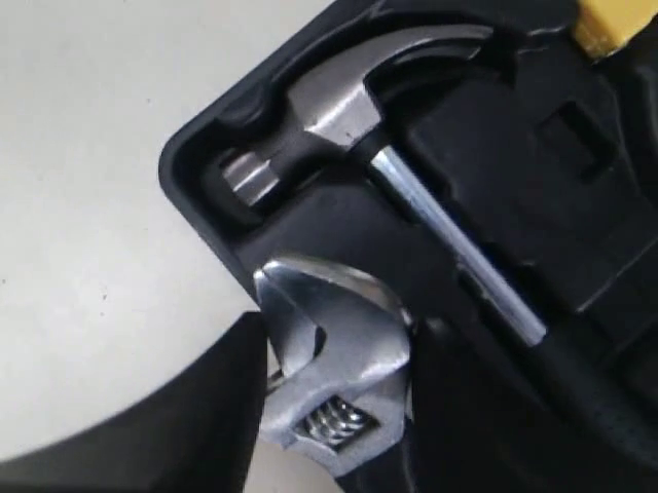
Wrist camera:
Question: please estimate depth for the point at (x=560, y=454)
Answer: Around 2.6 inches.

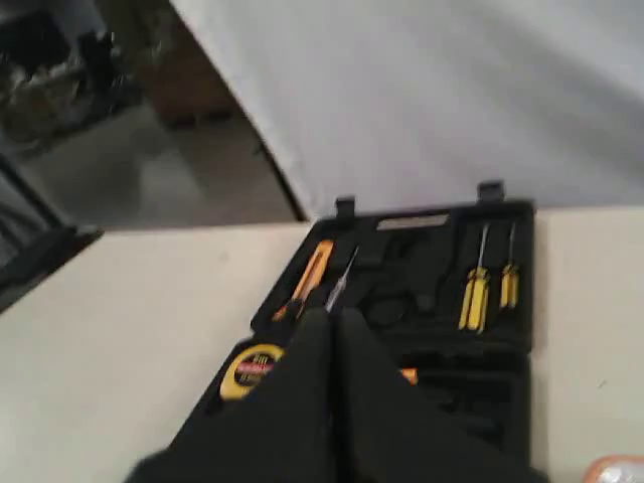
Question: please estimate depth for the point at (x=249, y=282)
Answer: Around 25.4 inches.

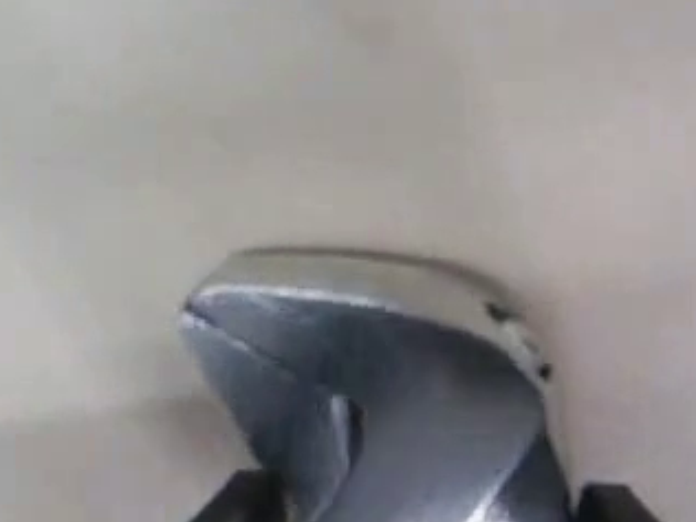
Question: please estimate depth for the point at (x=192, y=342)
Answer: Around 4.5 inches.

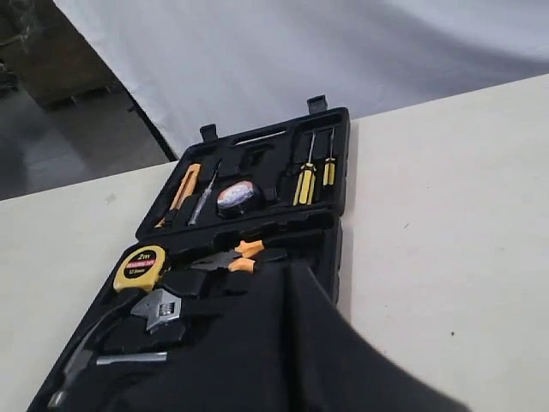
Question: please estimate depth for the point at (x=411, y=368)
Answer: Around 12.3 inches.

